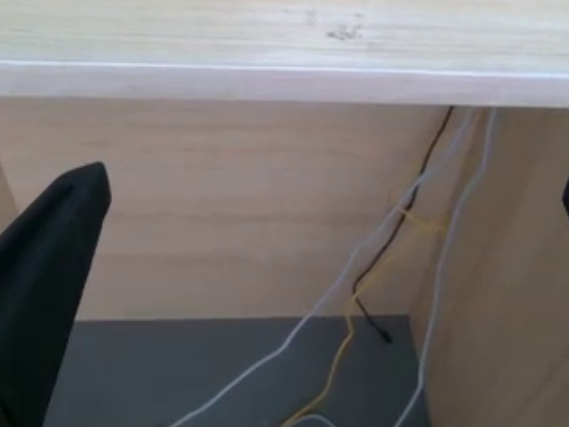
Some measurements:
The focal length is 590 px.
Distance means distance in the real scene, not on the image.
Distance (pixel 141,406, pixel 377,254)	539 mm
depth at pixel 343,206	1019 mm
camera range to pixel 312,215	1036 mm
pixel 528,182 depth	768 mm
